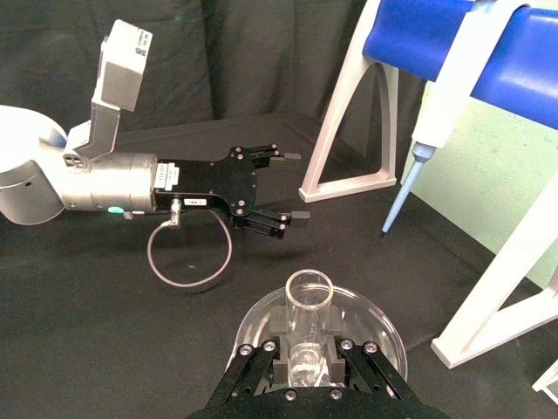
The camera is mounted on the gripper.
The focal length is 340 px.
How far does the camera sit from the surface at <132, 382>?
I'd estimate 11in.
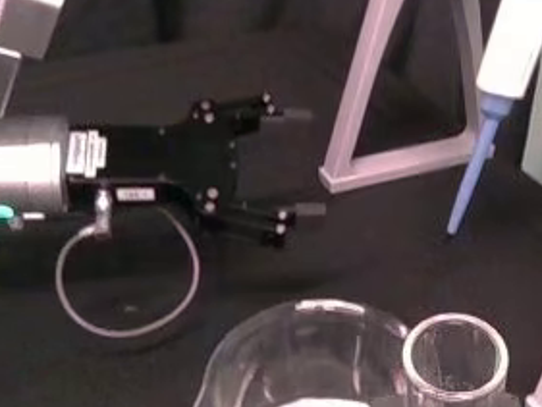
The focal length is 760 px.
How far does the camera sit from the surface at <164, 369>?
I'd estimate 19in.
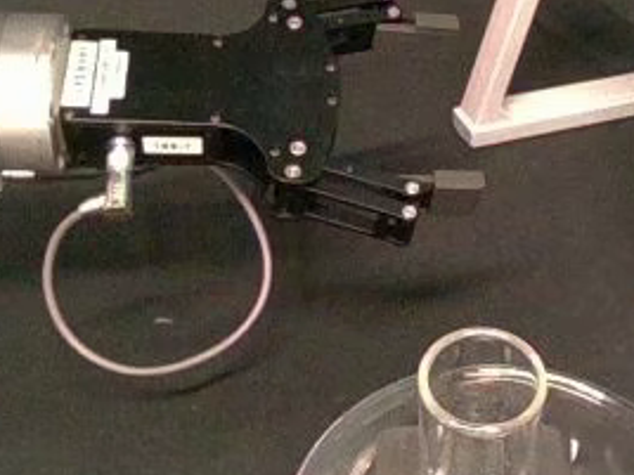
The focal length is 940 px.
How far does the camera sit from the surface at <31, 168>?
I'd estimate 13in.
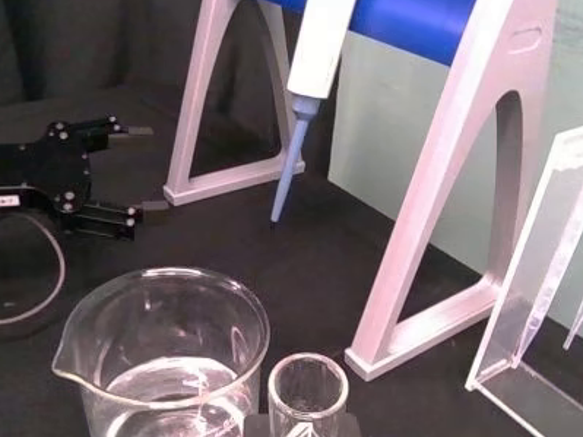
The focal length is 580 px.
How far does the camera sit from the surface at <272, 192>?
I'd estimate 25in.
